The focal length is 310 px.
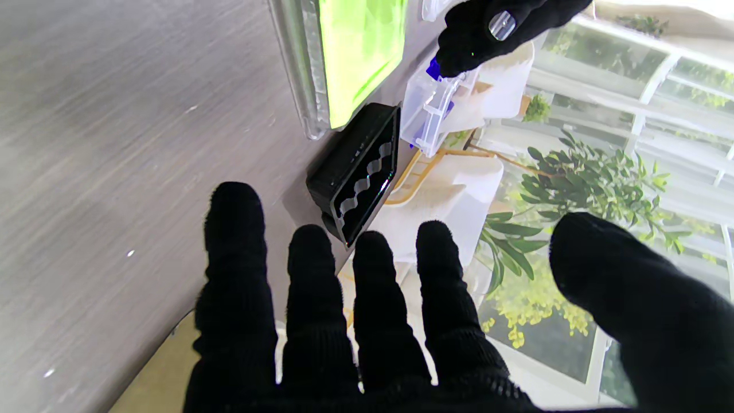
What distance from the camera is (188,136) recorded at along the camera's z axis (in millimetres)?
169

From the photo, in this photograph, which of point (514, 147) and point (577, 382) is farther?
point (514, 147)

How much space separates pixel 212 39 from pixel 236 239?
4.93 inches

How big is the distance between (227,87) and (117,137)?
63 millimetres

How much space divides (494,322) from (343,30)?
473 mm

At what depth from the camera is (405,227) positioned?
62.4cm

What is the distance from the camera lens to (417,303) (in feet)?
1.756

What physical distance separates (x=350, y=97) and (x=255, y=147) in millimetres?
97

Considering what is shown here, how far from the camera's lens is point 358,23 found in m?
0.231

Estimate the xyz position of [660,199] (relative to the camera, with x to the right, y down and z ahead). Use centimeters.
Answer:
(58.7, -0.8, 63.3)

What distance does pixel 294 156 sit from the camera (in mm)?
279

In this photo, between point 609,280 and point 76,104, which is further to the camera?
point 76,104

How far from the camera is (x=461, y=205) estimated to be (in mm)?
640

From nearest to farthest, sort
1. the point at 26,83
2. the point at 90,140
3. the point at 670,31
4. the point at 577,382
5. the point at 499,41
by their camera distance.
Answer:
the point at 26,83 < the point at 90,140 < the point at 499,41 < the point at 577,382 < the point at 670,31

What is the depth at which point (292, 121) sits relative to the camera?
0.252 m

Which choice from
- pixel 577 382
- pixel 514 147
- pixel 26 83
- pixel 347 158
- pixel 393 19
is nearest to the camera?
pixel 26 83

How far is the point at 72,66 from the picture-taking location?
4.37 inches

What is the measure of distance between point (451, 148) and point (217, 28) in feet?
2.113

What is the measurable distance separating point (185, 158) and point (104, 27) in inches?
2.82

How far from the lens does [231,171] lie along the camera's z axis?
21.4 cm

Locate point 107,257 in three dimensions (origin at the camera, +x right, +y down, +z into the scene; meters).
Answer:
(-0.135, 0.028, 0.157)

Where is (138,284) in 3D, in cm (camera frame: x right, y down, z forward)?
(-13.9, 4.8, 18.3)

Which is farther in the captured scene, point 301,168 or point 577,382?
point 577,382
